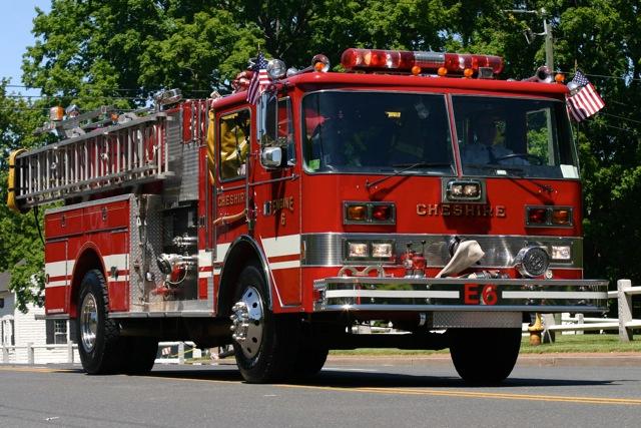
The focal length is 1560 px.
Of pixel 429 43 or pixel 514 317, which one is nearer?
pixel 514 317

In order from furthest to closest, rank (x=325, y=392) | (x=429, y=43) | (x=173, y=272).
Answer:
(x=429, y=43) → (x=173, y=272) → (x=325, y=392)

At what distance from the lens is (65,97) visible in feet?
152

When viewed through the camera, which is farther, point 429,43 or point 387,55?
point 429,43

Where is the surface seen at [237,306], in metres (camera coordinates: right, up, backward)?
(-0.79, -0.88, -14.89)

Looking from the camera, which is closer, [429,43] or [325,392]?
[325,392]

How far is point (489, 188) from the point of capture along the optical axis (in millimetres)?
14344

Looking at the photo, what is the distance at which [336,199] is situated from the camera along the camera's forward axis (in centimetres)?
1382

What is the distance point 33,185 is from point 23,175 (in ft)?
1.24

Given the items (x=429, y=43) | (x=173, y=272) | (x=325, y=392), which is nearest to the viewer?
(x=325, y=392)

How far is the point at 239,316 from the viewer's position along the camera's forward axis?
14859mm

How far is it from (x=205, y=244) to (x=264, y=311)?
1764 mm

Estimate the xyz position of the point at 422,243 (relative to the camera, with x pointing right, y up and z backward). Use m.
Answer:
(0.91, -0.26, -14.02)

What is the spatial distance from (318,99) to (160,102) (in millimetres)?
3776

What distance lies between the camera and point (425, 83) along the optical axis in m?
14.5

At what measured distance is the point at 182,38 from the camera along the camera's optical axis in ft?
141

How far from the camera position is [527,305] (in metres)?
14.0

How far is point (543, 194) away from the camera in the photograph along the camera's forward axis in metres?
14.6

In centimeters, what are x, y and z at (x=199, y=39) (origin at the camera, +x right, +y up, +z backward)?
(-333, 481, -4312)

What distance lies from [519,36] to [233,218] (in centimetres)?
2959

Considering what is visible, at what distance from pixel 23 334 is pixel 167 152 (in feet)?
181

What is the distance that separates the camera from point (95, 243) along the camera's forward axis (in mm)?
18547

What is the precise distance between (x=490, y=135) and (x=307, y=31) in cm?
3129
